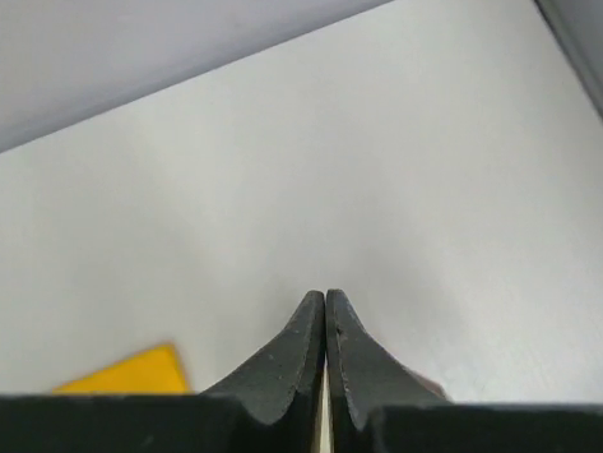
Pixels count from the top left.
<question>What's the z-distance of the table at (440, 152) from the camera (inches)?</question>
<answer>14 inches.</answer>
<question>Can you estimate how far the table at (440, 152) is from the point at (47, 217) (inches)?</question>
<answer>11 inches.</answer>
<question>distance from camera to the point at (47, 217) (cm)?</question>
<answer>34 centimetres.</answer>
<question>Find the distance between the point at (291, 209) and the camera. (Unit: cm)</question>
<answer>34 centimetres.</answer>
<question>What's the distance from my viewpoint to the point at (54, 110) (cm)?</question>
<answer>34 centimetres.</answer>
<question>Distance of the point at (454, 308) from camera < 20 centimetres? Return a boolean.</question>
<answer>False</answer>
